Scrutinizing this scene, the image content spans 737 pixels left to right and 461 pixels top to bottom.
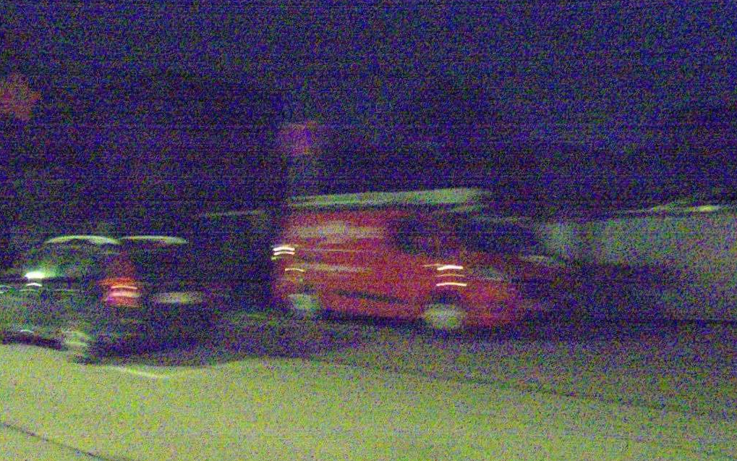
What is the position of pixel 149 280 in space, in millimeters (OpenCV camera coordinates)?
(-2543, 560, 8194)

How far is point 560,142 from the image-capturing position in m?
35.7

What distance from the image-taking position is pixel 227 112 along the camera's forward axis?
133ft

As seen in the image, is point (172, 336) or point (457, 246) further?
point (457, 246)

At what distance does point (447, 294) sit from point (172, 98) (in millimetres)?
30016

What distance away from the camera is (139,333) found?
8039mm

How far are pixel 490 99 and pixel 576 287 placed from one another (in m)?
56.4

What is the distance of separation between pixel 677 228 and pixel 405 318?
5.81 metres

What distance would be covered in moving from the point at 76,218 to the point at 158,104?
71.0 feet

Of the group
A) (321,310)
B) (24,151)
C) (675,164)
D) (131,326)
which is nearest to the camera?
(131,326)

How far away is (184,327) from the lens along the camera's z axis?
334 inches

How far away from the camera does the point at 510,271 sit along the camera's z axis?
34.3 feet

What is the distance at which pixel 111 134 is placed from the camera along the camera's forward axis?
3416 centimetres

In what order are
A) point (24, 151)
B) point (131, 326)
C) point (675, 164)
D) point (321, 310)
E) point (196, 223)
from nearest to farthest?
1. point (131, 326)
2. point (321, 310)
3. point (196, 223)
4. point (24, 151)
5. point (675, 164)

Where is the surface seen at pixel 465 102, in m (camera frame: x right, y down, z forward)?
(8.72, -11.31, 66.54)

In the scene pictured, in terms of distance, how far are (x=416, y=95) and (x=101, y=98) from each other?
34423 millimetres

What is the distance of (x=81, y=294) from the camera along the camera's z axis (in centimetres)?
823

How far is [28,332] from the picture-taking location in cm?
944

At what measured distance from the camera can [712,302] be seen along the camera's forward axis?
525 inches

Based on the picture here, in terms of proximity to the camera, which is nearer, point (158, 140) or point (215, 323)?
point (215, 323)

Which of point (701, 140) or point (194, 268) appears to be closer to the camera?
point (194, 268)

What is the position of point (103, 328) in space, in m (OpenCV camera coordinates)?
(-3.03, 1.09, 8.03)

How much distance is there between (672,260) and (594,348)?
4.81m
